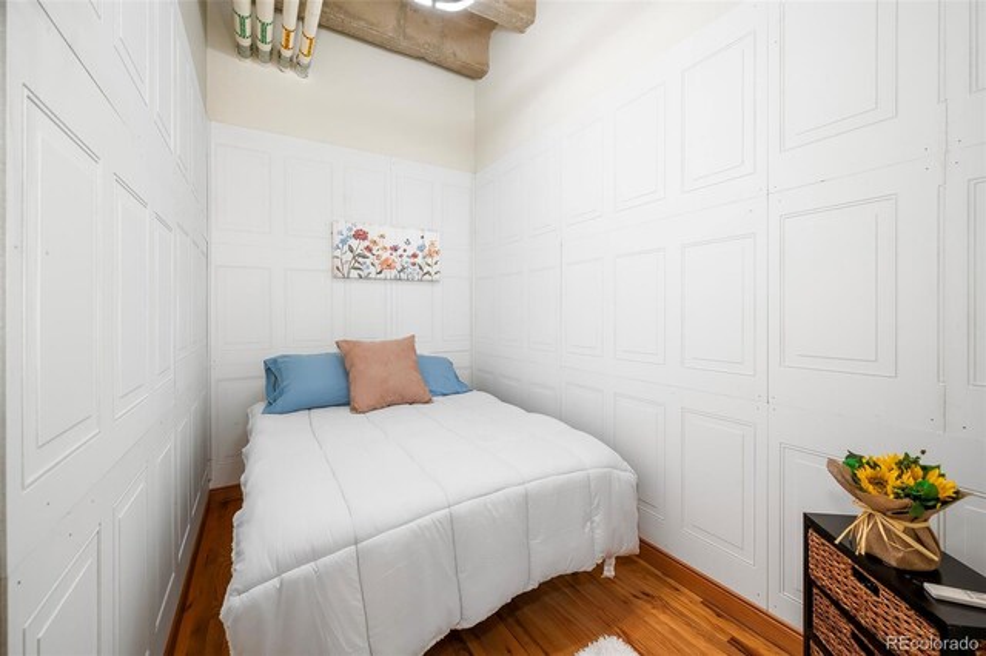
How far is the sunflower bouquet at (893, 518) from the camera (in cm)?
96.6
